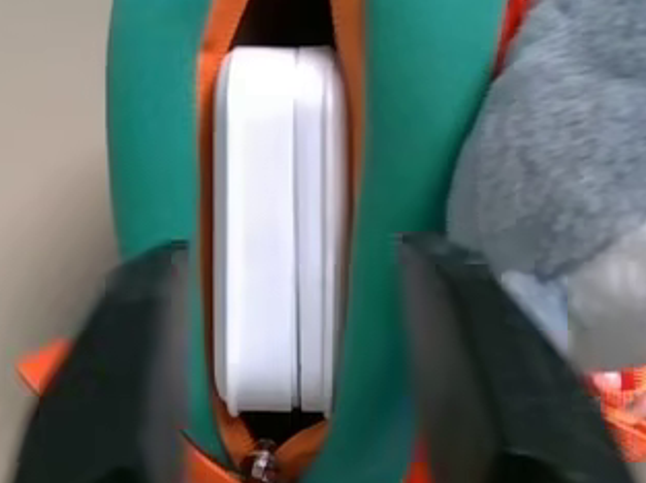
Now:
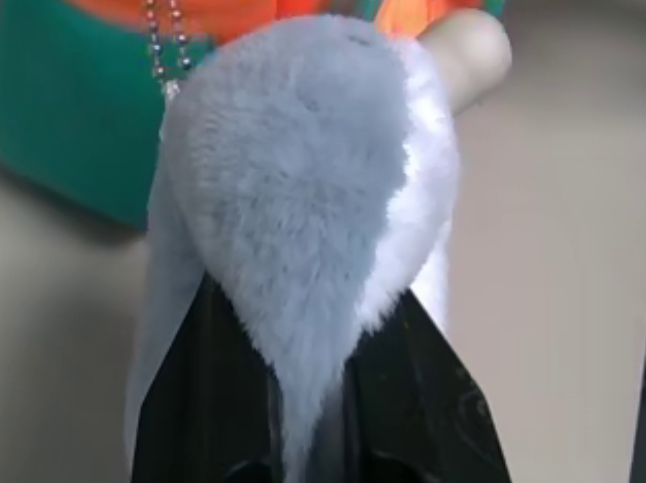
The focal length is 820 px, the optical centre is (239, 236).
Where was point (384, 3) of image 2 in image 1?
out of view
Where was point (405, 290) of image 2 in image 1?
out of view
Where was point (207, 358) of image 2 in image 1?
on the gripper
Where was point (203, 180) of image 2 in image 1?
out of view
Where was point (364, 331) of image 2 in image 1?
out of view
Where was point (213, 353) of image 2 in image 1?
on the gripper
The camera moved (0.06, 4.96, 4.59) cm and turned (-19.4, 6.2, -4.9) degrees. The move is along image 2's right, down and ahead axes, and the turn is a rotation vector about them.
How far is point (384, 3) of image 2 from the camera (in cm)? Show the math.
Match in image 1: out of view, so can't triangulate
Estimated depth ~ 20.0 cm
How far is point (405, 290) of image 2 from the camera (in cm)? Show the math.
Match in image 1: out of view, so can't triangulate
Estimated depth ~ 10.5 cm
